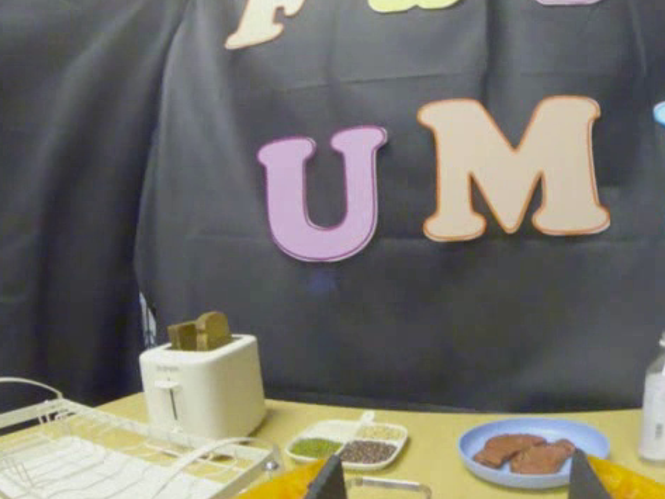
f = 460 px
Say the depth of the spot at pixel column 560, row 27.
82.6 cm
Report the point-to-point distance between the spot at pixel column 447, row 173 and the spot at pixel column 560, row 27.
47.7 cm
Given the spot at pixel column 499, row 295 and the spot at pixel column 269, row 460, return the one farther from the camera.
the spot at pixel column 499, row 295
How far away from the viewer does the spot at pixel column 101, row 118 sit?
109.6 cm
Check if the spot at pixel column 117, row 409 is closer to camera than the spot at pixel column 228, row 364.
no
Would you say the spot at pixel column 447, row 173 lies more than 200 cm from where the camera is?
no
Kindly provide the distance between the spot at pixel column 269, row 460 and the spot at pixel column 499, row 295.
58.1 cm
